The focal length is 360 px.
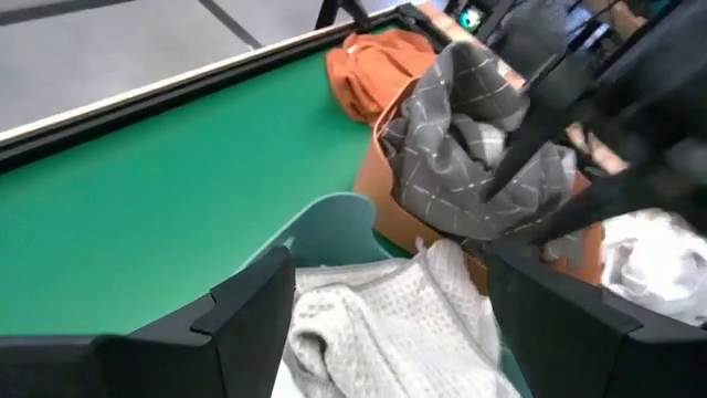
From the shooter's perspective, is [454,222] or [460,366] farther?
[454,222]

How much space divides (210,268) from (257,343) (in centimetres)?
30.2

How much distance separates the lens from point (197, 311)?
6.6 centimetres

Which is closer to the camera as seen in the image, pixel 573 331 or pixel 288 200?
pixel 573 331

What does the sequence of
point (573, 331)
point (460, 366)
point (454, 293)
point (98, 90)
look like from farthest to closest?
1. point (98, 90)
2. point (454, 293)
3. point (460, 366)
4. point (573, 331)

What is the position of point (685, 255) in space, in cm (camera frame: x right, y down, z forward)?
(41.6, 6.7, 44.8)

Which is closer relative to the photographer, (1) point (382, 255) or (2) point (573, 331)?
(2) point (573, 331)

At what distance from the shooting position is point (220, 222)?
37.7 centimetres

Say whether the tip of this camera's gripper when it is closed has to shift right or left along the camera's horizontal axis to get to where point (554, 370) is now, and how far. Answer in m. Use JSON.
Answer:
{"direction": "right", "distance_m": 0.031}

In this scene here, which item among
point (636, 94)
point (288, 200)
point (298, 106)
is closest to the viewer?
point (636, 94)

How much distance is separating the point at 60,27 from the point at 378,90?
1.713m

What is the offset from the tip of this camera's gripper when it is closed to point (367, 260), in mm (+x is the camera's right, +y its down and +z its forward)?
(0, 37, 238)

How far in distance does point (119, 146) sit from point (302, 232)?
240 millimetres

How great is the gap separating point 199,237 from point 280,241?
0.441ft

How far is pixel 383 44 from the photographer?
64.9 cm

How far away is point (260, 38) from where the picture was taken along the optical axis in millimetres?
1933

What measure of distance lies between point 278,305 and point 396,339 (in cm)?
20.2

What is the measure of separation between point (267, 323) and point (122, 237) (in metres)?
0.325

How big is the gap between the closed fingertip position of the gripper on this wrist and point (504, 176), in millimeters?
162

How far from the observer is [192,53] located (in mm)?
1691

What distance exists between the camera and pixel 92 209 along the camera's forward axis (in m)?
0.338

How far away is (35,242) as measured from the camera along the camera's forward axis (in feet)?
1.010

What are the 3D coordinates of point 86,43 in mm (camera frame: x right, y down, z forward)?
(-1145, -674, 1499)

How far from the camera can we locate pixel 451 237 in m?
0.357

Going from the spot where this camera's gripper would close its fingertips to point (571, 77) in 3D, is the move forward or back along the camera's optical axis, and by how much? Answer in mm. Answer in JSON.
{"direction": "forward", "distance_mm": 95}

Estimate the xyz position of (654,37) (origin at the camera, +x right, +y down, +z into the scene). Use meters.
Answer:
(0.166, -0.093, 0.198)

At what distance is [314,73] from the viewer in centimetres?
55.9
